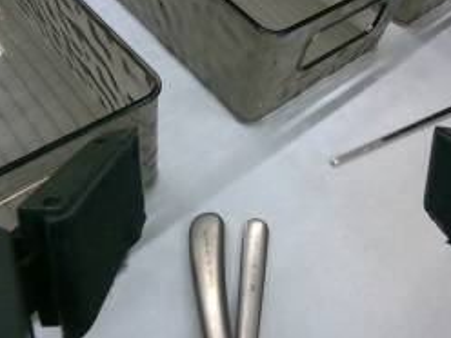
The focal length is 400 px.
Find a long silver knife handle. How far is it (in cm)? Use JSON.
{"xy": [208, 228], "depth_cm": 20.2}
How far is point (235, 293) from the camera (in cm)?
18.9
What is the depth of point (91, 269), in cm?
7.1
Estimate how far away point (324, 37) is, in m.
0.264
